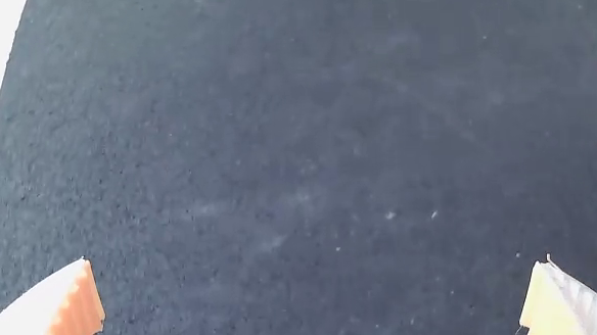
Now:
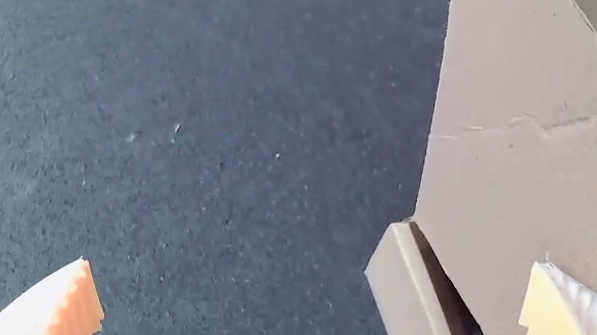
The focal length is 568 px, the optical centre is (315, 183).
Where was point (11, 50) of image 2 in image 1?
[258, 99]
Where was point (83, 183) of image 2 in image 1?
[337, 249]
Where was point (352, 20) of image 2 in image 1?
[582, 143]
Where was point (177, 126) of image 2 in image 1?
[434, 212]
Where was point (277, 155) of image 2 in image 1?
[517, 255]
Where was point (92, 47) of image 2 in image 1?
[350, 119]
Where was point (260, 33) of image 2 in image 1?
[509, 140]
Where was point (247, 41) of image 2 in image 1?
[498, 146]
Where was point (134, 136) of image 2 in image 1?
[392, 214]
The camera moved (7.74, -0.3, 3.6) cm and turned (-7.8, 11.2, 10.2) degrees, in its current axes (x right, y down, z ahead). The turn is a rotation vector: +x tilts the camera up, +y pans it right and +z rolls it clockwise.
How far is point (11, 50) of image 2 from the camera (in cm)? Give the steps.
In image 1: (258, 99)
Lens distortion: too large to triangulate
Depth by eye ≈ 31.1 cm
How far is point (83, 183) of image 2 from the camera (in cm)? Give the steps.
In image 1: (337, 249)
Lens distortion: too large to triangulate
Depth by eye ≈ 28.2 cm
